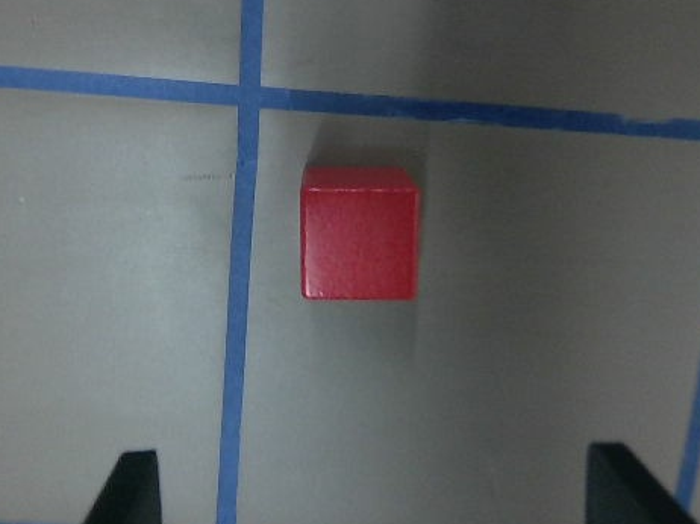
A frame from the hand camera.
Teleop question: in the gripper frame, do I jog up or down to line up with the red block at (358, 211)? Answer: It's up.
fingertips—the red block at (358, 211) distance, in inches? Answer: 4.3 inches in a straight line.
